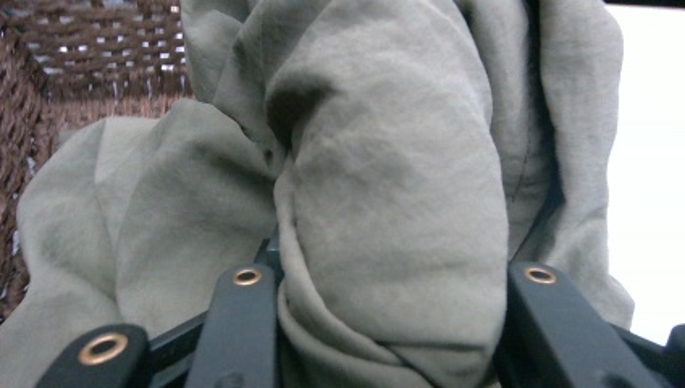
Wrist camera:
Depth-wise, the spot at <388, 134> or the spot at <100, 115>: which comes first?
the spot at <388, 134>
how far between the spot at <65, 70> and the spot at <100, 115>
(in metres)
0.037 metres
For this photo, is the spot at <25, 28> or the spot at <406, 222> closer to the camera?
the spot at <406, 222>
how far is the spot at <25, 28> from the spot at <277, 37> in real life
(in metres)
0.217 metres
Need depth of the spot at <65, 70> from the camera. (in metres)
0.239 metres
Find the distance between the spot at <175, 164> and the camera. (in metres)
0.108 metres
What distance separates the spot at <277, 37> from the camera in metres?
0.089 metres
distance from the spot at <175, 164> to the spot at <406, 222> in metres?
0.079 metres
